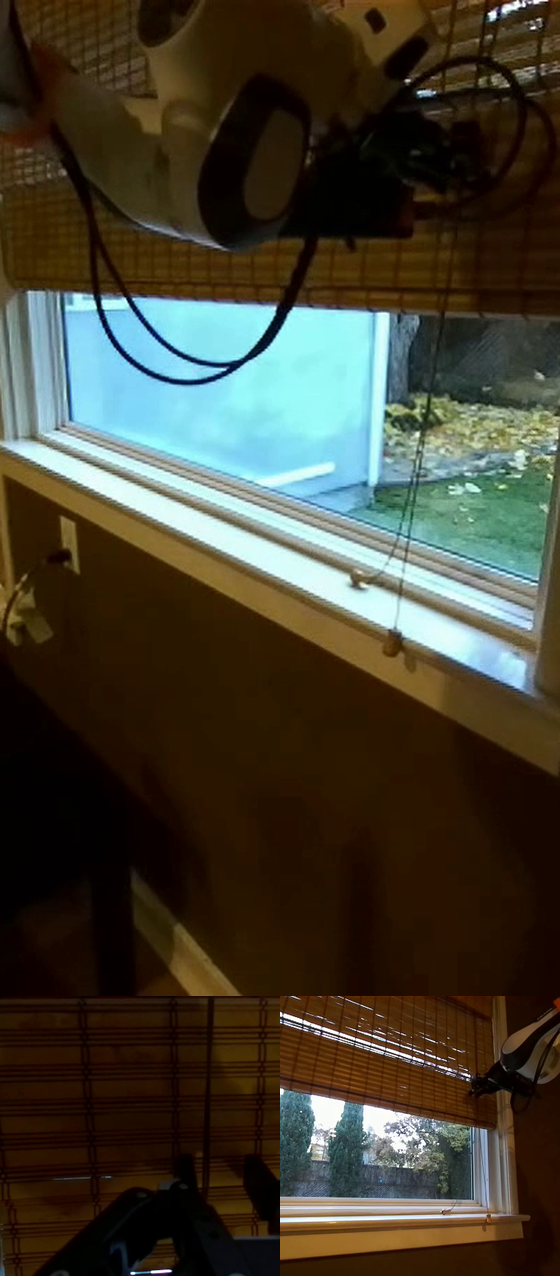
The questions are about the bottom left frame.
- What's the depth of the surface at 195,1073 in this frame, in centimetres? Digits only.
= 15.9
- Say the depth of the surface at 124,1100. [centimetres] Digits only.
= 16.3
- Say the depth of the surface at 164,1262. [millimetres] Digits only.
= 181
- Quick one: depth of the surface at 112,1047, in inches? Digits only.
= 6.3
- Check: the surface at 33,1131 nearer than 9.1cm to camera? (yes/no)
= no
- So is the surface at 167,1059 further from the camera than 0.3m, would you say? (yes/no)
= no
